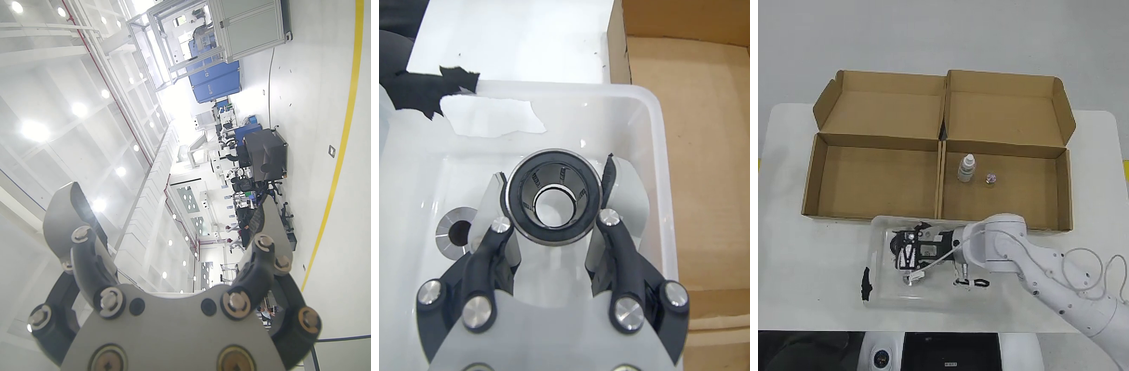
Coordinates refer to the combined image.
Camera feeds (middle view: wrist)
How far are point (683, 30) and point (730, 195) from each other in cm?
22.0

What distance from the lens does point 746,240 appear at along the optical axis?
0.653 ft

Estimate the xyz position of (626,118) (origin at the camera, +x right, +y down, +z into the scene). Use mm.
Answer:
(44, -48, 144)

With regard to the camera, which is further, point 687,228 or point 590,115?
point 687,228

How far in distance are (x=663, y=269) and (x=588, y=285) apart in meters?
0.104

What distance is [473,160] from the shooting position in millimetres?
214

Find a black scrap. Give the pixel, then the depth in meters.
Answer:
(423, 88), 0.124 meters

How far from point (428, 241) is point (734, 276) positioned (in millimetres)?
297

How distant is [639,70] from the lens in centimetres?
24.4

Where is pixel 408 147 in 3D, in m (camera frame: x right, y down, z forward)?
(-0.138, -0.034, 0.172)

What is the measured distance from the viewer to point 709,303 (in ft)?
0.506

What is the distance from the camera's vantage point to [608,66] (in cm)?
24.8

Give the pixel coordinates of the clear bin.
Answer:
(654, 135)

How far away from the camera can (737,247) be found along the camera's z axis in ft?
0.648

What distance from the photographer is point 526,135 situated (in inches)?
6.93

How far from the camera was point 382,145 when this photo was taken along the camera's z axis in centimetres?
14.3

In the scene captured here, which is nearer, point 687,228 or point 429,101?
point 429,101

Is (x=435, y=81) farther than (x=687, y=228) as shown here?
No

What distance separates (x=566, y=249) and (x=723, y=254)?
0.155 meters
